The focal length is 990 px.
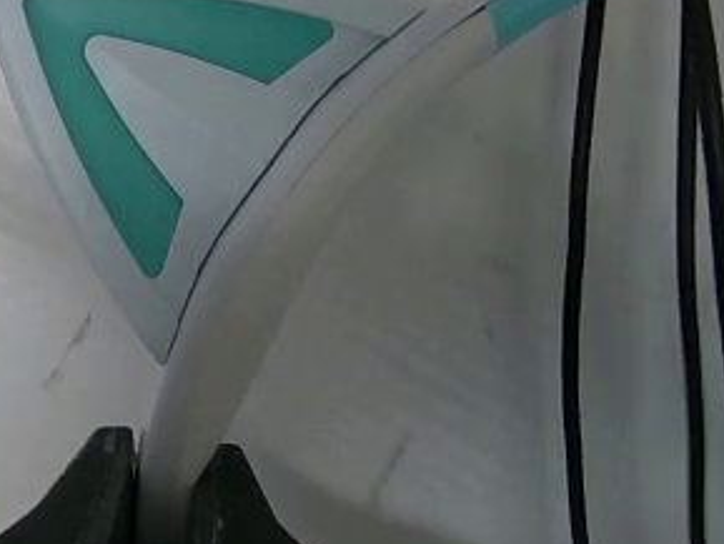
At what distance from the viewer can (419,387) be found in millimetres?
185

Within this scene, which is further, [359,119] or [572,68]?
[572,68]

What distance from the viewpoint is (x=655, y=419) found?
0.19 meters

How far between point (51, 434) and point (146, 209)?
0.08 meters

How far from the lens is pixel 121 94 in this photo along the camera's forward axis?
0.12 meters

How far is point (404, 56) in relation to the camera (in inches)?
4.65

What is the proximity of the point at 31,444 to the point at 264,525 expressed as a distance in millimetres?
89

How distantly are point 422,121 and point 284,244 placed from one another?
5.9 centimetres

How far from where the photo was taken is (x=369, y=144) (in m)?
0.12

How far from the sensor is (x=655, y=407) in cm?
19.3

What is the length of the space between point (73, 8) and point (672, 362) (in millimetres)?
128

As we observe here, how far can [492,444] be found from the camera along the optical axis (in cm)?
19.0

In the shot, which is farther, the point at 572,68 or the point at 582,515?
the point at 582,515

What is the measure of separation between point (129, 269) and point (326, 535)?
0.298ft

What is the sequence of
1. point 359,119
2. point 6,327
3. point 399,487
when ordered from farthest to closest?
point 399,487 > point 6,327 > point 359,119

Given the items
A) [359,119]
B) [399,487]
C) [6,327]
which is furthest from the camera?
[399,487]

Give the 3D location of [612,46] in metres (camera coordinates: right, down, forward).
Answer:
(0.040, -0.037, 0.172)

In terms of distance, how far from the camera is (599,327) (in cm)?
18.6

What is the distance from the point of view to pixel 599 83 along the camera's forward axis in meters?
0.17

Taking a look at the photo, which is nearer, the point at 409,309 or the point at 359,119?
the point at 359,119

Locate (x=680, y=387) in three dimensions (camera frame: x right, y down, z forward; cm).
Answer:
(5.8, 2.2, 19.2)

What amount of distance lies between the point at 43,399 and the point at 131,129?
77 millimetres

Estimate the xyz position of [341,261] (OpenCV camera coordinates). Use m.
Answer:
(-0.004, -0.002, 0.176)
